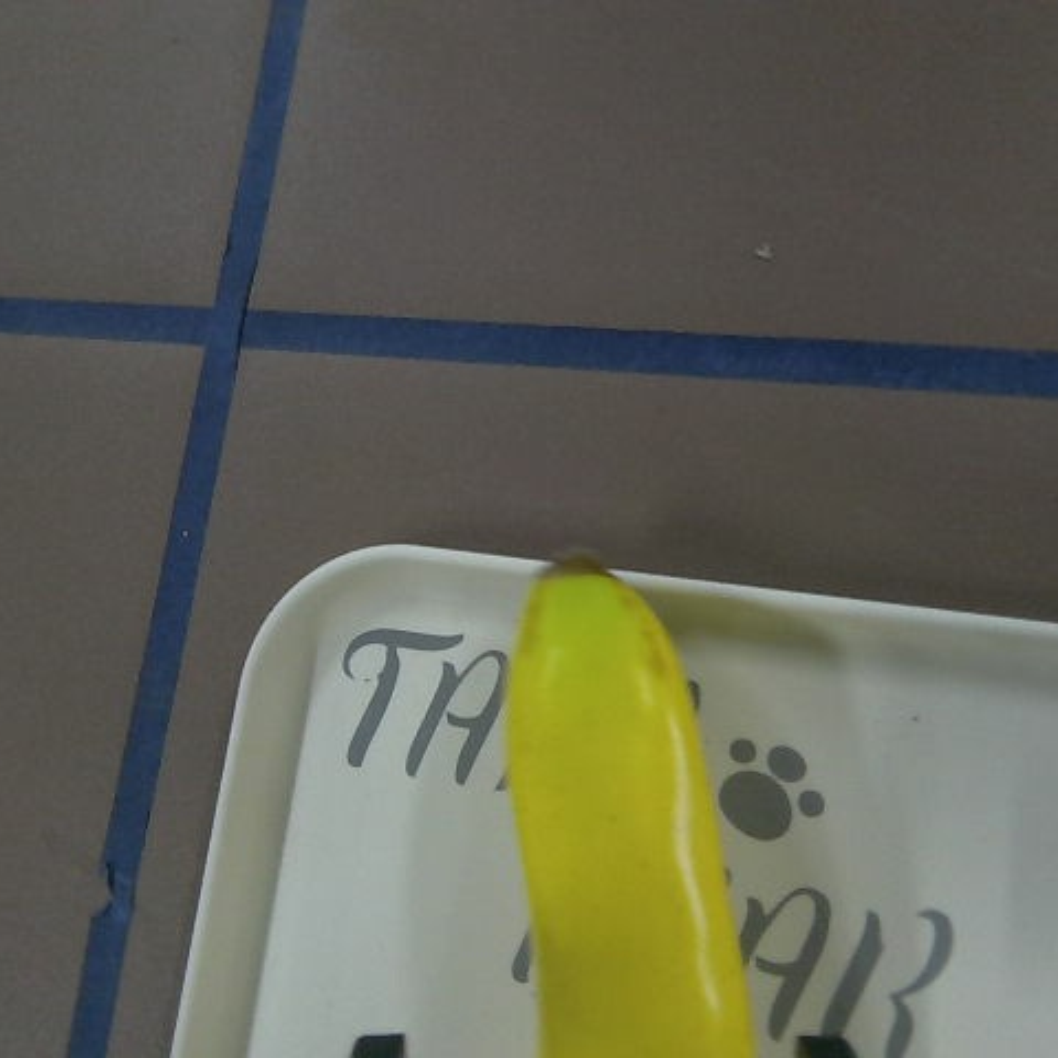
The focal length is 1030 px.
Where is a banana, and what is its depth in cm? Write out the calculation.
Location: (609, 792)
Endpoints: (516, 826), (711, 803)
Size in the image = sqrt((711 - 516)^2 + (826 - 803)^2) = 196 px
Physical size ≈ 3.2 cm
Distance = focal length * physical size / size in the image = 1030 * 3.2 / 196 = 16.8 cm
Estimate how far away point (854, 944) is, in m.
0.193
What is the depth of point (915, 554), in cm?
20.5
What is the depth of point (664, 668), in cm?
16.9
